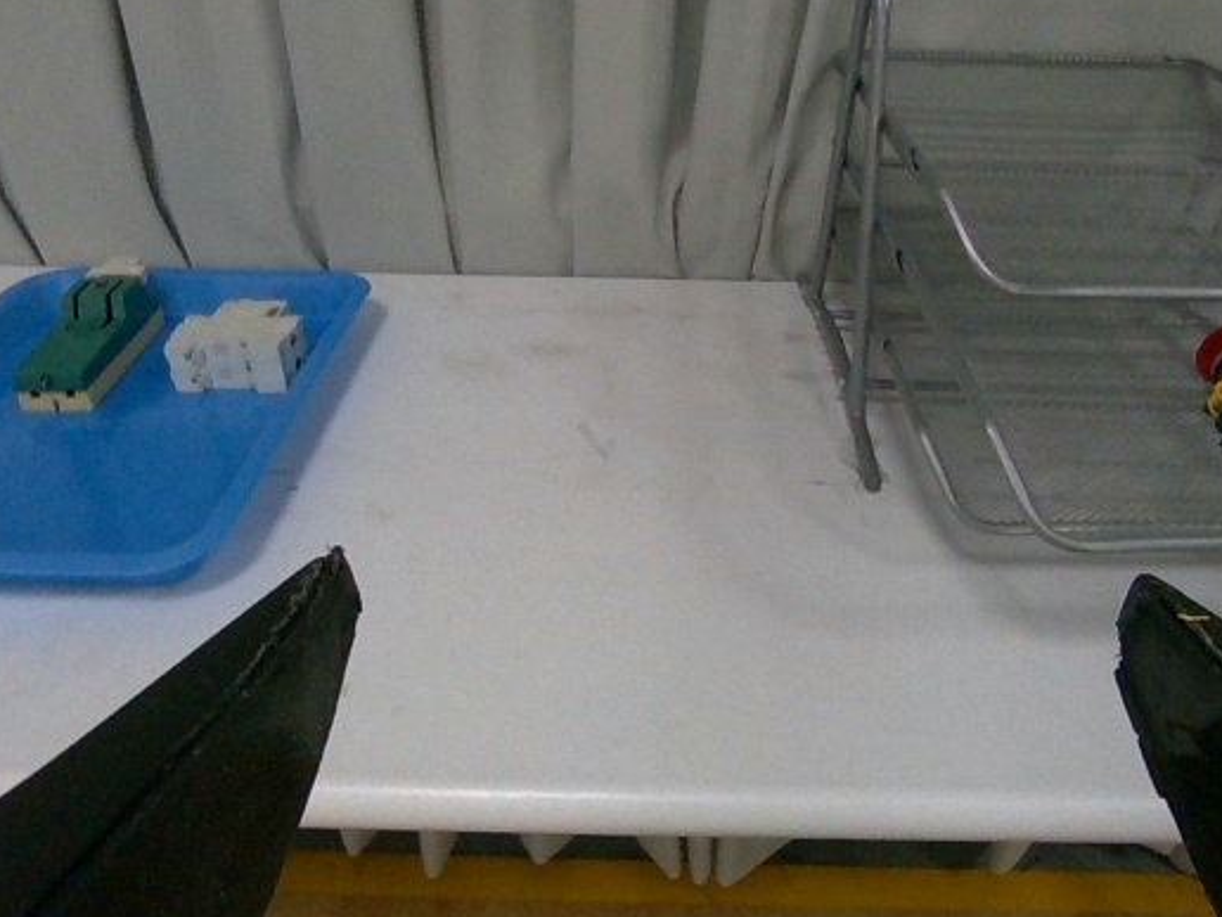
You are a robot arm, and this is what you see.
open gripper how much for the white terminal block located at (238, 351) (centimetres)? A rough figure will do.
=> 9 cm
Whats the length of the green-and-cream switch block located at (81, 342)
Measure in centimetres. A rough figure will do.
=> 12 cm
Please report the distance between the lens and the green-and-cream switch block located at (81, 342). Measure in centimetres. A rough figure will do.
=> 60 cm
